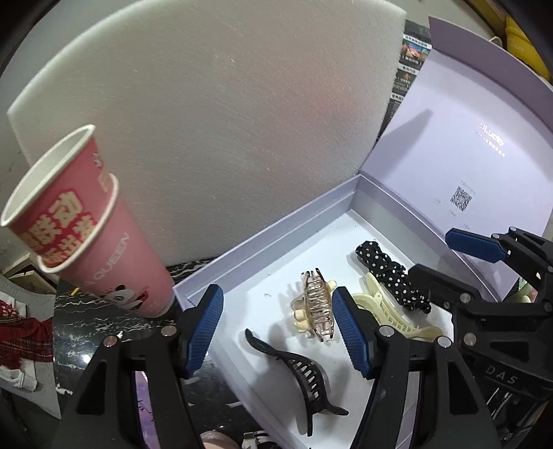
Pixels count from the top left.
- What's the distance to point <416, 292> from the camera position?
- 0.167 metres
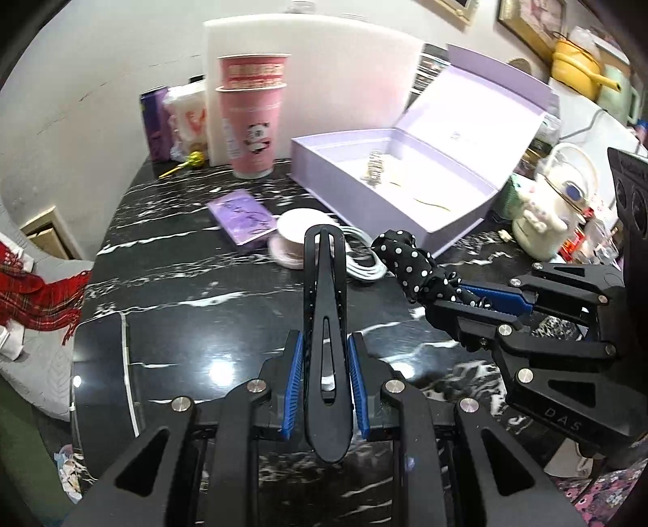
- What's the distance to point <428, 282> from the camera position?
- 0.124 metres
